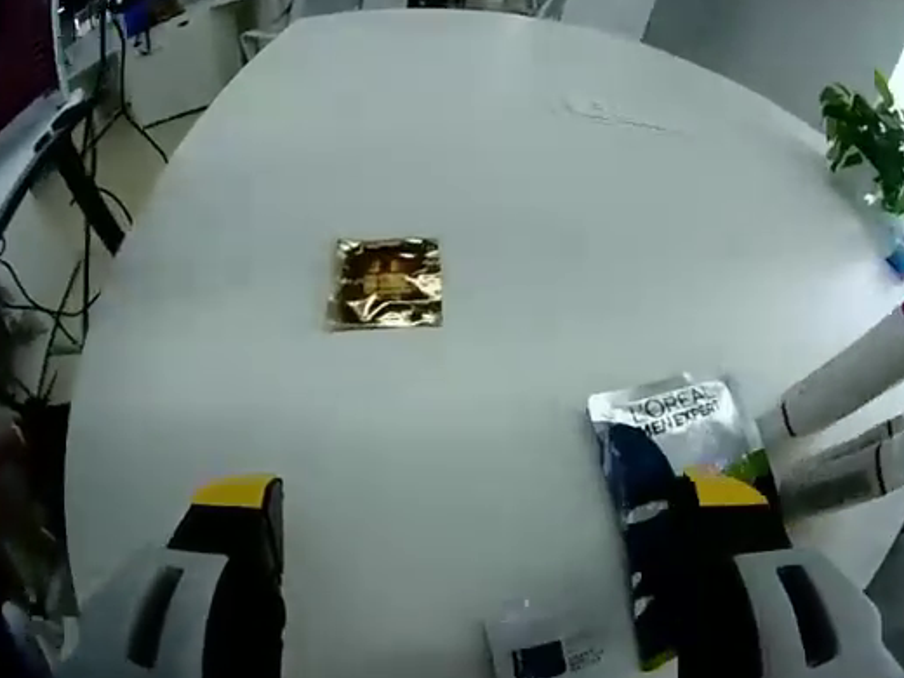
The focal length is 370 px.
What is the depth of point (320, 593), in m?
0.115
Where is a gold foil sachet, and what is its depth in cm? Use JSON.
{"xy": [388, 279], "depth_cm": 20.6}
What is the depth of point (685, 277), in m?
0.241
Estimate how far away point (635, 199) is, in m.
0.283
